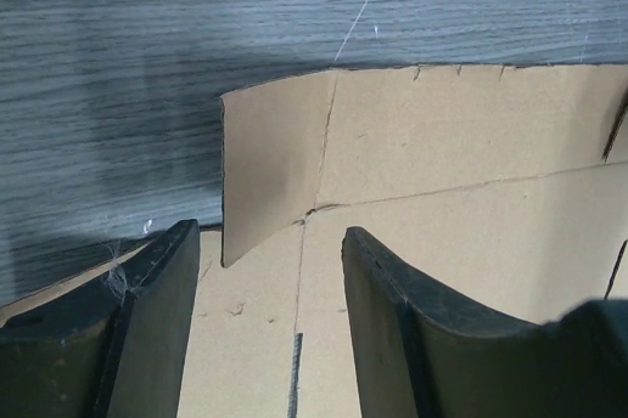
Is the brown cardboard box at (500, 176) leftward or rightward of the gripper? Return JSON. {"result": "right"}
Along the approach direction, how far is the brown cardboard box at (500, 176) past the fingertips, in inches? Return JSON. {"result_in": 2.7}
